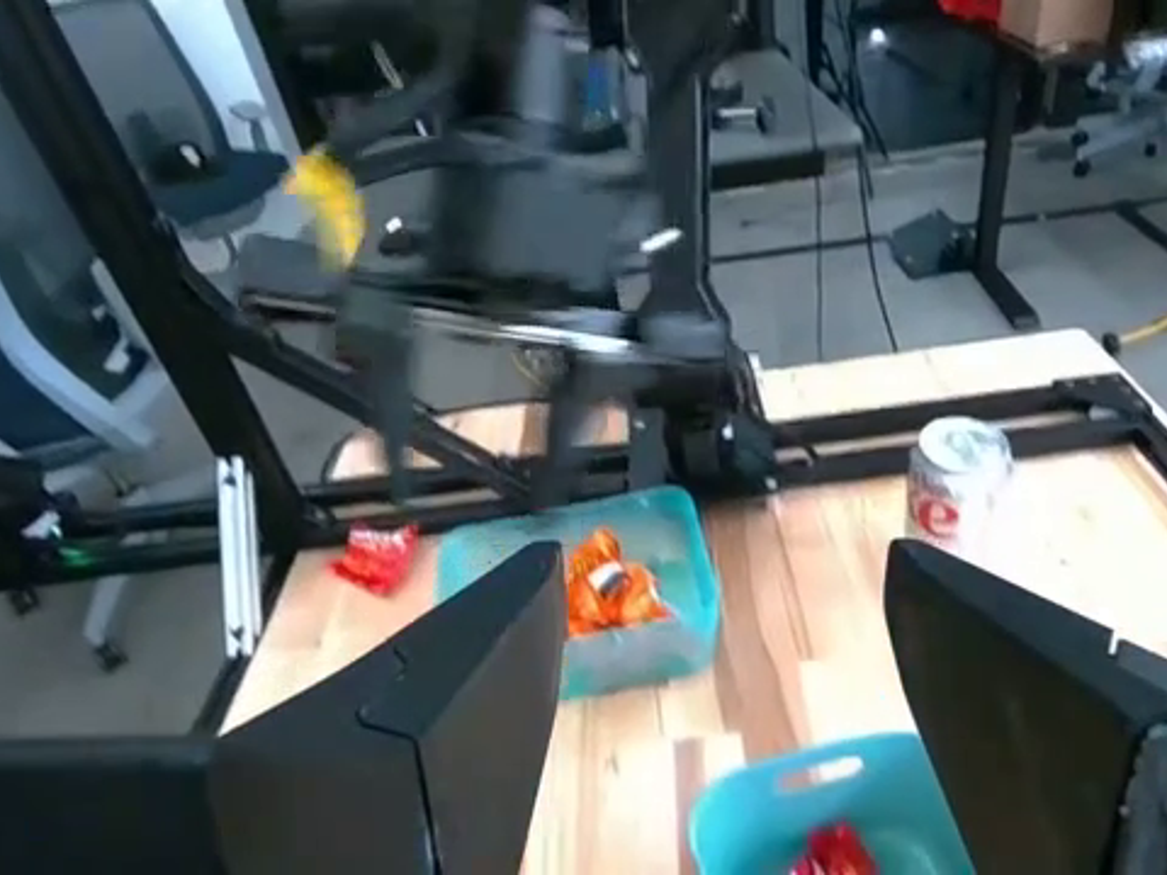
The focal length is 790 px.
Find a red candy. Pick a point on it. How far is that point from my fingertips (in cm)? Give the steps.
Where the fingertips would meet: at (738, 571), depth ≈ 10.9 cm
Red candy: at (373, 562), depth ≈ 64.1 cm
Ahead = object depth - fingertip depth = 64.1 - 10.9 = 53.2 cm
Right of the fingertips ≈ -24.6 cm
Down from the fingertips ≈ 8.4 cm
Distance = sqrt(ahead^2 + right^2 + down^2) = sqrt(53.2^2 + (-24.6)^2 + 8.4^2) = 59.2 cm
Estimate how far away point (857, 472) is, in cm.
66.8
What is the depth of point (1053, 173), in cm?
324.3
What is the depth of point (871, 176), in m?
3.481
